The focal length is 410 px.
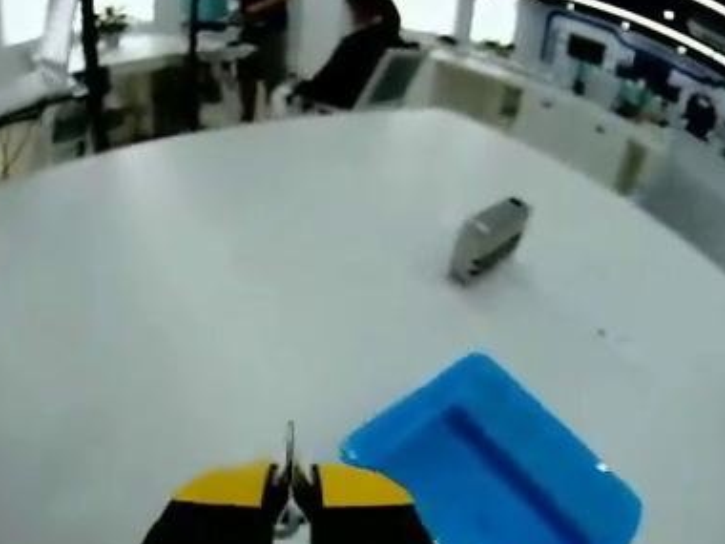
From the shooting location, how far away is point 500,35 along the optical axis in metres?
4.861

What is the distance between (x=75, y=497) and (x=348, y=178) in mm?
515

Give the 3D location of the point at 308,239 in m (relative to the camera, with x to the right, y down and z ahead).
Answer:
(-0.058, -0.035, 0.433)

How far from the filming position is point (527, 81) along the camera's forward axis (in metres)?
2.332

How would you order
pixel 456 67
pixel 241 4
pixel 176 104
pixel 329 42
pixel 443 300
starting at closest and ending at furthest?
pixel 443 300 < pixel 241 4 < pixel 176 104 < pixel 456 67 < pixel 329 42

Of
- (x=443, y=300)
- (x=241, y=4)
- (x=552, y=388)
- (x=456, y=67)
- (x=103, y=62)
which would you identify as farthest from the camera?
(x=456, y=67)

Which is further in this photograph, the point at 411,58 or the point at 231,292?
the point at 411,58

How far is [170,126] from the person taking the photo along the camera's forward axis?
227.9 cm

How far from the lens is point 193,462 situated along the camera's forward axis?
0.708ft

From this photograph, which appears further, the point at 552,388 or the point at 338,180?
the point at 338,180

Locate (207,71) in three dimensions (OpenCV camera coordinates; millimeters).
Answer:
(-778, -1058, 1814)

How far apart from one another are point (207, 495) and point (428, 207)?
500 millimetres

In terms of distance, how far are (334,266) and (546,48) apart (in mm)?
6566

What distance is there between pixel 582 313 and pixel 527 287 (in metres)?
0.075

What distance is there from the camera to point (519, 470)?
244 millimetres

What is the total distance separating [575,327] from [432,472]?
9.63 inches

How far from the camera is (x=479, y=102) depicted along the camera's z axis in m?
3.129

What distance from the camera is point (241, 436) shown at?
23.9cm

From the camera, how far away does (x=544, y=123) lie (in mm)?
2167

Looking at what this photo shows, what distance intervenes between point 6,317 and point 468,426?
0.398 metres

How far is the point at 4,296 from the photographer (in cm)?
27.3

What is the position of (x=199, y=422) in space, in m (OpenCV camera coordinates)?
(-0.105, 0.101, 0.239)

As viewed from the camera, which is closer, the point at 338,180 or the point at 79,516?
the point at 79,516
